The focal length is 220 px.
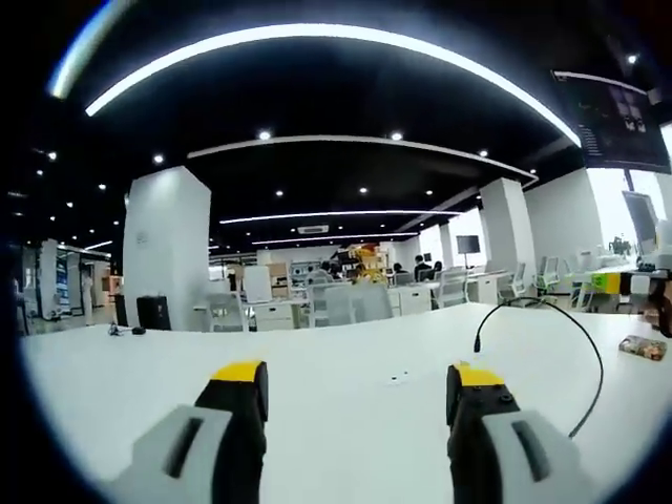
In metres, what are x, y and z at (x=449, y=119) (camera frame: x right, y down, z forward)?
(1.302, -1.896, 2.368)

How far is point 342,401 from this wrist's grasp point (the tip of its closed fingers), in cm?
29.3

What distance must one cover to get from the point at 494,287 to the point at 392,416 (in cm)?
302.4

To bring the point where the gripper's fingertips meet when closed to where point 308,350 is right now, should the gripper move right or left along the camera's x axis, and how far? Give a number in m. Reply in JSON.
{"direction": "left", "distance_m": 0.141}

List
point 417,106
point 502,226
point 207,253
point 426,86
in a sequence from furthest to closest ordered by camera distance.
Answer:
1. point 502,226
2. point 207,253
3. point 417,106
4. point 426,86

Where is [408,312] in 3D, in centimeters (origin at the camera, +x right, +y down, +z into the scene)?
(62.1, 60.2, 240.2)

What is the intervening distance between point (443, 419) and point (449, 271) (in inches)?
98.43

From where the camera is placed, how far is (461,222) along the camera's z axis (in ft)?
17.85

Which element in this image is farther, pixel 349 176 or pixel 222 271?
pixel 222 271

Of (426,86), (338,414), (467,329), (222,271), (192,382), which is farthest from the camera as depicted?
(222,271)

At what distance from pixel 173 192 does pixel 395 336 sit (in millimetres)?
2849

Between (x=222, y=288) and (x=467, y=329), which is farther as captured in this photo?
(x=222, y=288)

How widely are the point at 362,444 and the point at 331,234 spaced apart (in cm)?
497.6

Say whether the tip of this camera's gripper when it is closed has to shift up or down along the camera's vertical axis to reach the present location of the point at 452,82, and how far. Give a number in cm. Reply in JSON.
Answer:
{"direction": "up", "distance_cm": 201.3}

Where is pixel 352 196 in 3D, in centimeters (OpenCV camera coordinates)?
(-3.6, -137.5, 479.2)

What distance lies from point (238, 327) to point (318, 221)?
3429mm

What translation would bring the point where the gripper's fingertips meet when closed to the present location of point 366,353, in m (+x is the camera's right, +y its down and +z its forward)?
(0.039, 0.216, 0.463)

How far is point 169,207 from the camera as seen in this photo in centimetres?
192.2

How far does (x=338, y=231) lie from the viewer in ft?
17.00

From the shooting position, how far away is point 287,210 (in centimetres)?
490.9

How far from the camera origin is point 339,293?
1499mm

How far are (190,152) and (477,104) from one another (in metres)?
3.80

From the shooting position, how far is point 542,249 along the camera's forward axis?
3.64m

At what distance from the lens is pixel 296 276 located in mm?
5073

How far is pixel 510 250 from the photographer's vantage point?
3.31m

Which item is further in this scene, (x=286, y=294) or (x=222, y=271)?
(x=222, y=271)

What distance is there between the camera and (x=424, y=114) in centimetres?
234.7
